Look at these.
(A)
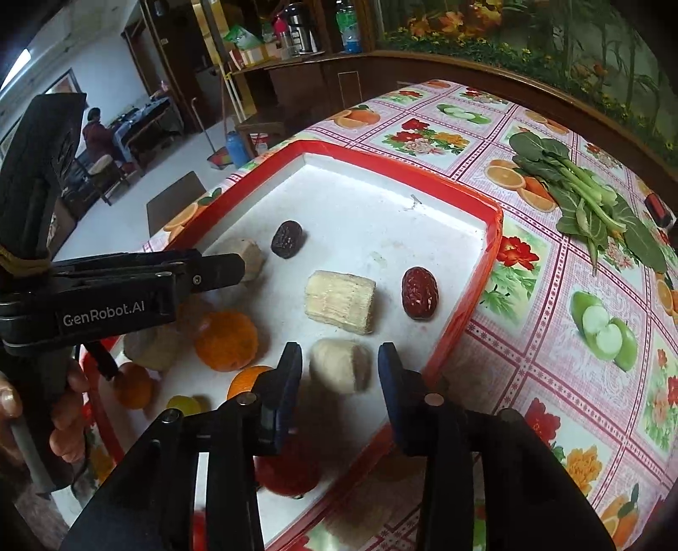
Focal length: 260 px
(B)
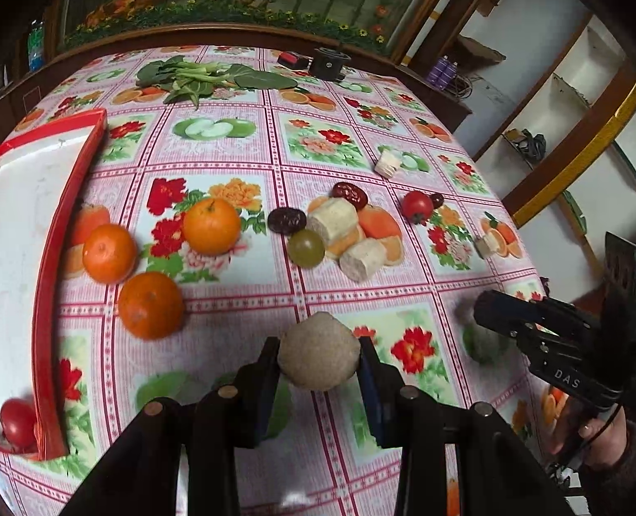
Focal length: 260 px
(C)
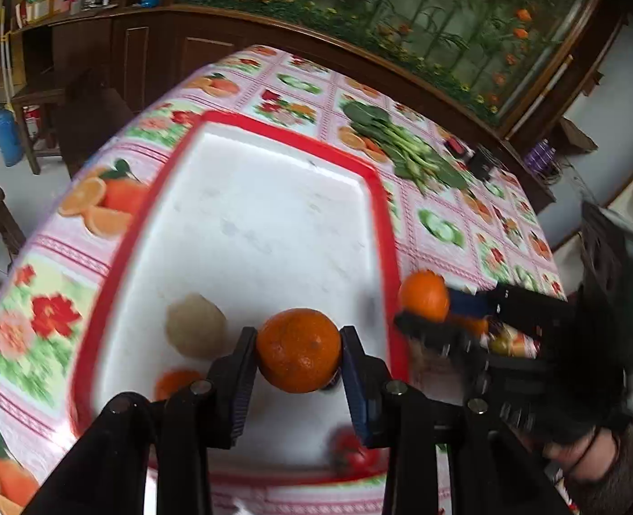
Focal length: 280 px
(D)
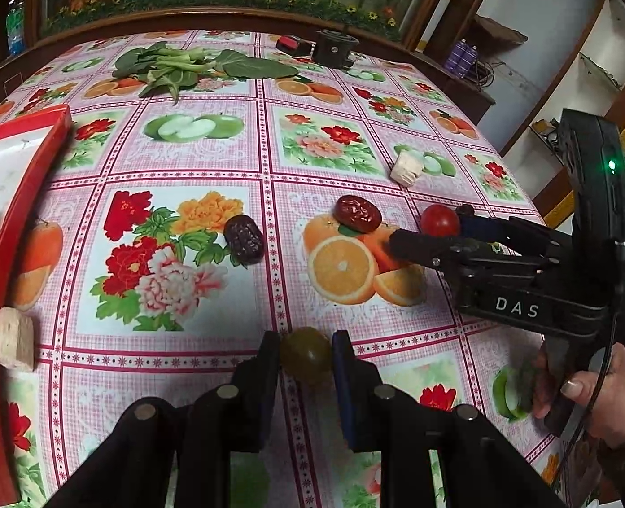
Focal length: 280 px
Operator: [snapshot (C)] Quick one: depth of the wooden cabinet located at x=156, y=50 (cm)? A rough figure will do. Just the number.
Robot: 86
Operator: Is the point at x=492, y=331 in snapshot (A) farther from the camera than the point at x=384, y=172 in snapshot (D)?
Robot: no
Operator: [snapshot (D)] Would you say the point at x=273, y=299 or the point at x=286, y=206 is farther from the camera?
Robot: point at x=286, y=206
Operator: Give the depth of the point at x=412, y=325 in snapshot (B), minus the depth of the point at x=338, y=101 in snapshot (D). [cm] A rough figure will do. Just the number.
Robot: -12
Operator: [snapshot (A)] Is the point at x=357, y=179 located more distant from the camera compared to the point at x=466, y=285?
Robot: yes
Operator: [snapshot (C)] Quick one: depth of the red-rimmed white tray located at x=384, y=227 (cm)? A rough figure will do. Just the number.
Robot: 26
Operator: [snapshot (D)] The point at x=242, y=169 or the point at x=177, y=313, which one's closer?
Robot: point at x=177, y=313
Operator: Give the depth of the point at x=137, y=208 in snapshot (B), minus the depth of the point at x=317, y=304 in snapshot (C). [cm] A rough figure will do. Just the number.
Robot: -6
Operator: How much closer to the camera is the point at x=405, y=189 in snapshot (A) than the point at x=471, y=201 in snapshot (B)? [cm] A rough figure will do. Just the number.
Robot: 12
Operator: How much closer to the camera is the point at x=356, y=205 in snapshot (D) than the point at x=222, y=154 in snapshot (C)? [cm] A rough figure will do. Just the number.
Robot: 8
